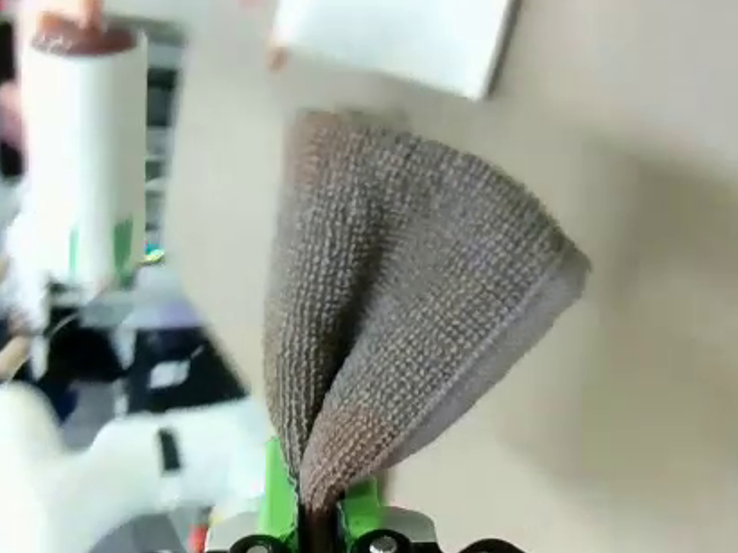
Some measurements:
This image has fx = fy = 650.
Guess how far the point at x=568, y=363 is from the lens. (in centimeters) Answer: Depth: 31.4 centimeters.
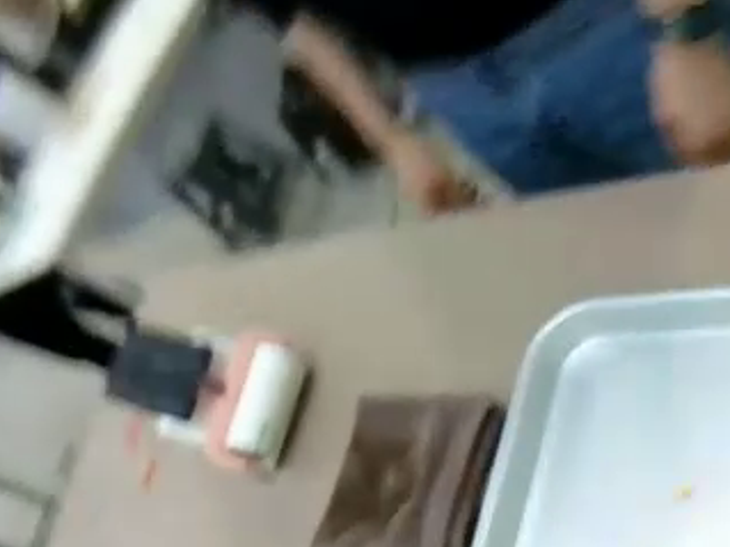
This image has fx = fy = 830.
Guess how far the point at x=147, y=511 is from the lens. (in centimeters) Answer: Depth: 89.9 centimeters.
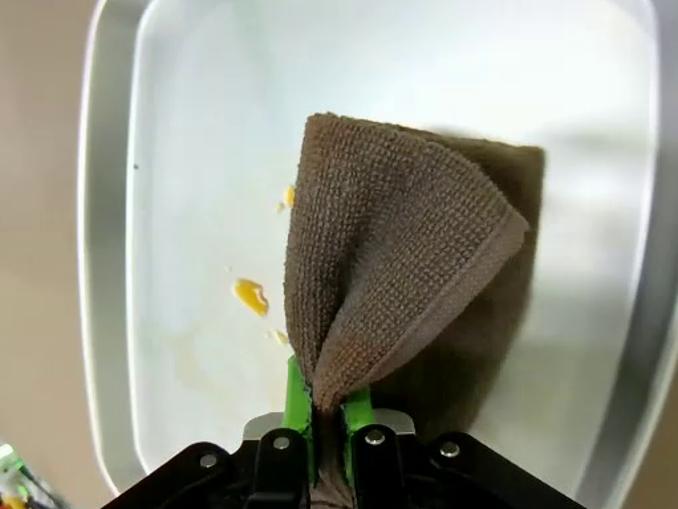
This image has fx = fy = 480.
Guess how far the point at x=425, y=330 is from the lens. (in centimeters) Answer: Depth: 11.1 centimeters.
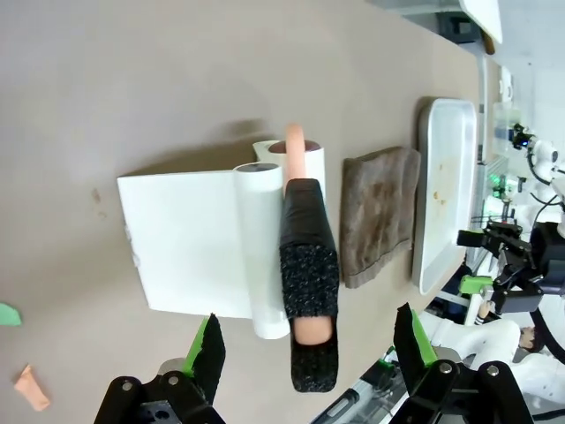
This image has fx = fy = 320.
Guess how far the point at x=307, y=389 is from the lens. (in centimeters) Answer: Depth: 13.2 centimeters.
